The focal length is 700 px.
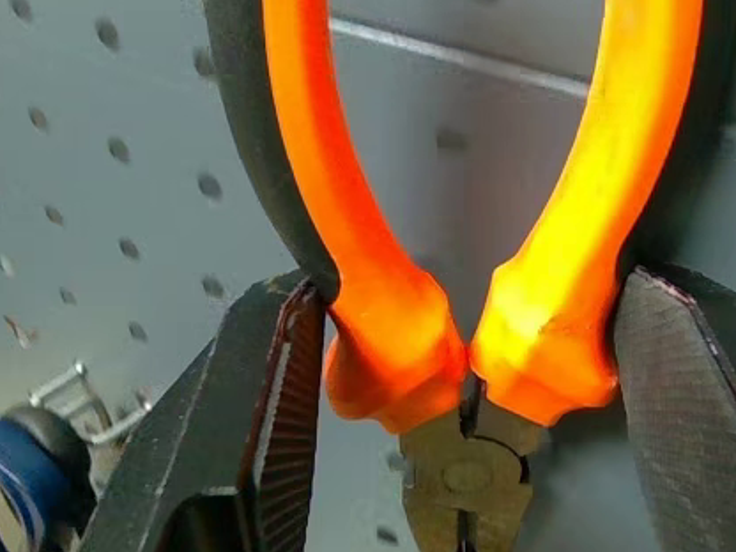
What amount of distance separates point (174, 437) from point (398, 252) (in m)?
0.038

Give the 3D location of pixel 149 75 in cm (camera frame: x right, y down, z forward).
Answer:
(-3.9, -3.6, 12.5)

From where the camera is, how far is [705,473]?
0.227ft

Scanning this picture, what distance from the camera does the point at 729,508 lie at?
64 mm

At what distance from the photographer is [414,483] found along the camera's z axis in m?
0.114

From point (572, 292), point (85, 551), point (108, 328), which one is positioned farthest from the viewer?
point (108, 328)

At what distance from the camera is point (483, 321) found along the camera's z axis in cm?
9.5

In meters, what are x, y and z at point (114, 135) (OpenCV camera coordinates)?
(-0.050, -0.028, 0.137)

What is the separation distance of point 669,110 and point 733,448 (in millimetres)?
35

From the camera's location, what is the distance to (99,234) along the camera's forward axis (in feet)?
0.508

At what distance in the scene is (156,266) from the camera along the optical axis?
0.492ft

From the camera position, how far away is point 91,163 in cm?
14.5

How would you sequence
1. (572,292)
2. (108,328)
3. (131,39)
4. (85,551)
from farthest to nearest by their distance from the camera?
(108,328) > (131,39) > (572,292) > (85,551)

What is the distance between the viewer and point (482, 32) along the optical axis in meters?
0.092

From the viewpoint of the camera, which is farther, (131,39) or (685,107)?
(131,39)

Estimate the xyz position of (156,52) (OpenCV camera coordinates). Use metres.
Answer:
(-0.037, -0.040, 0.122)

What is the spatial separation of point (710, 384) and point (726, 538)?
1.4 centimetres

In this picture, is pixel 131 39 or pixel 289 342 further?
pixel 131 39

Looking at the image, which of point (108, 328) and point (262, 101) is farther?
point (108, 328)

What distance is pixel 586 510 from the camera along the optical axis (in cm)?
12.4

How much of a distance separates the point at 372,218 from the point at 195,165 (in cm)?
5.7

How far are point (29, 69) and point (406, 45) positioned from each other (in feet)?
0.280

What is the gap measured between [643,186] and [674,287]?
0.040 ft
